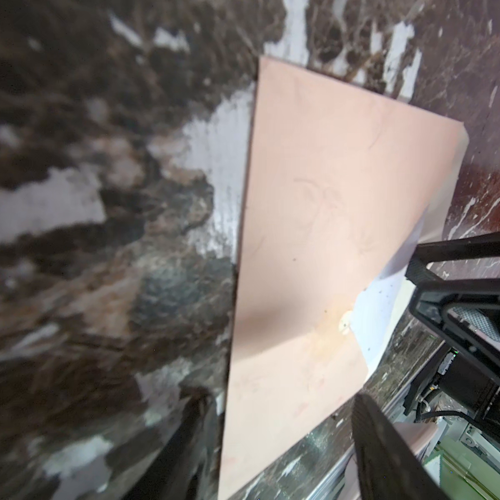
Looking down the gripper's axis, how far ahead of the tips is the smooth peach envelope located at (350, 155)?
3.4 cm more.
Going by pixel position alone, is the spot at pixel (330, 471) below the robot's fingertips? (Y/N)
Y.
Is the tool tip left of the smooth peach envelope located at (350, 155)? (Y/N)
Y
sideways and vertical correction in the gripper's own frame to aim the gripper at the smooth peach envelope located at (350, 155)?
Go 2.3 cm right and 7.2 cm up.
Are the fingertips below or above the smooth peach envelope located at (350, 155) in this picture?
In the picture, the fingertips are below the smooth peach envelope located at (350, 155).
